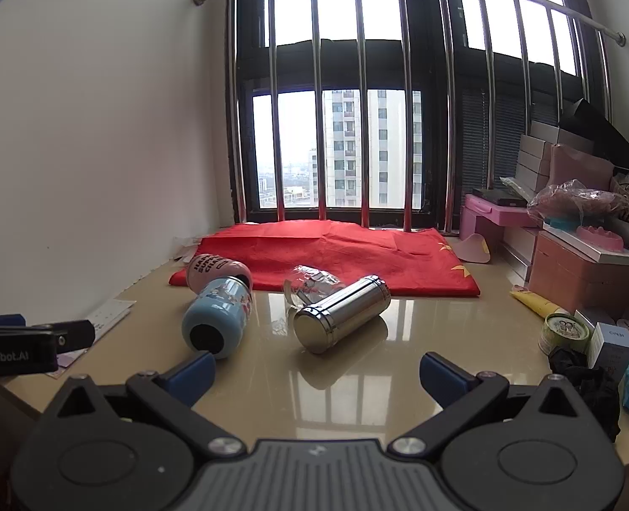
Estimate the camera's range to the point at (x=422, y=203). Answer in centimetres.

97.8 centimetres

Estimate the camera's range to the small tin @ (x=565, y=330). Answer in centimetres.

32.6 centimetres

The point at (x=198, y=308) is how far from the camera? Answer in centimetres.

36.2 centimetres

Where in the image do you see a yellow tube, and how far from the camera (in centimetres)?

(x=535, y=303), 44.7 centimetres

